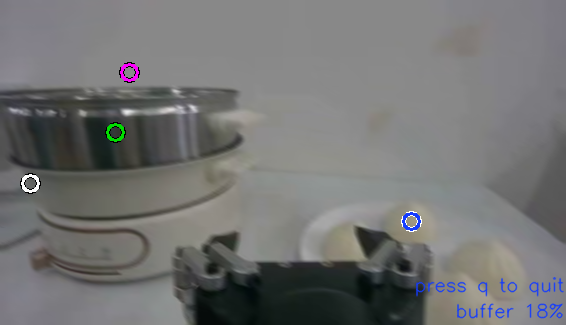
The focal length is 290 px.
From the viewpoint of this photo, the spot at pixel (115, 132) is 30.3 cm away.
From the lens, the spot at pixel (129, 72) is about 79.0 cm away.
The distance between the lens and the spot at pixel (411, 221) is 47.3 cm.
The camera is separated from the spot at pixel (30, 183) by 33.4 cm.
